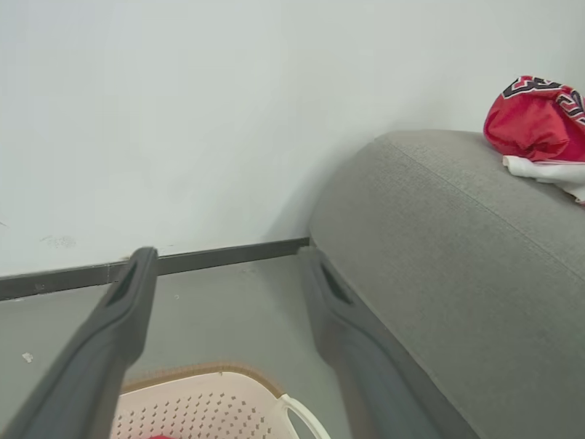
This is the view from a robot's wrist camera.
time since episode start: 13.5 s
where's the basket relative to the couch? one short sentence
The basket is on the floor next to the couch.
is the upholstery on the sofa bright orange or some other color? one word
Grey
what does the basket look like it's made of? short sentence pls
It looks like it's made of plastic.
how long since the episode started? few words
13.5 s
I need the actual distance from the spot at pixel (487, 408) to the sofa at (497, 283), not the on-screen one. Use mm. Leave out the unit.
153
